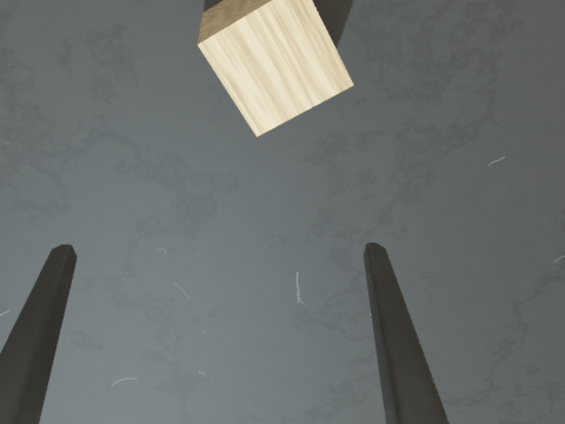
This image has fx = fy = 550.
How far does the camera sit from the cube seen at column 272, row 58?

165 mm.

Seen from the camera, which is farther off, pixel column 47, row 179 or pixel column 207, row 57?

Pixel column 47, row 179.

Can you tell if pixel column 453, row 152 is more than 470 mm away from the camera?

No.

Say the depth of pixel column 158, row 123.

212 mm.

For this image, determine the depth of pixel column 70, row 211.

232 mm.

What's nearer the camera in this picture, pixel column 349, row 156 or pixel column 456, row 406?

Pixel column 349, row 156.

